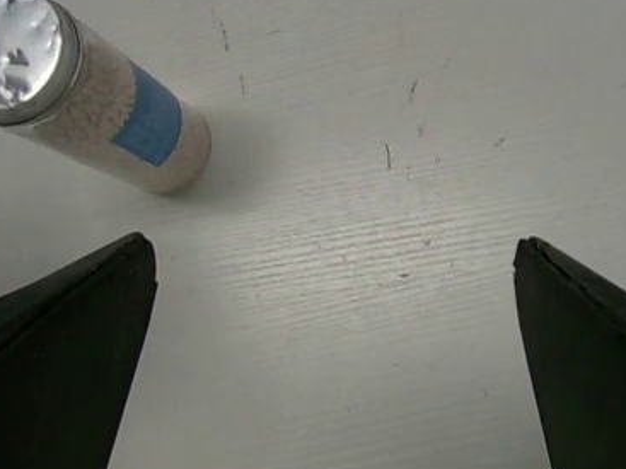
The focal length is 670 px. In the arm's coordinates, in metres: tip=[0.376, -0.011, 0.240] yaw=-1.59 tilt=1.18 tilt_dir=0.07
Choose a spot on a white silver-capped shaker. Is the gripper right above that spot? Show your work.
White silver-capped shaker: at (74, 99)
Spot straight below the gripper: (432, 321)
Gap right in the image ≈ -0.138 m
Gap up in the image ≈ 0.083 m
Image right, in the arm's axes = (cos(yaw), sin(yaw)) = (cos(-1.59), sin(-1.59)) = (-0.019, -1.000)
Image up, in the arm's axes = (-sin(yaw), cos(yaw)) = (1.000, -0.019)
Move = gap right × image right + gap up × image up = -0.138 × (-0.019, -1.000) + 0.083 × (1.000, -0.019) = (0.086, 0.136) m
Goal = tip + move = (0.376, -0.011) + (0.086, 0.136) = (0.462, 0.125) m
Length of the move = √(0.086² + 0.136²) = 0.161 m
Lined up (within 0.02 m)? 0.161 ≥ 0.02, so no
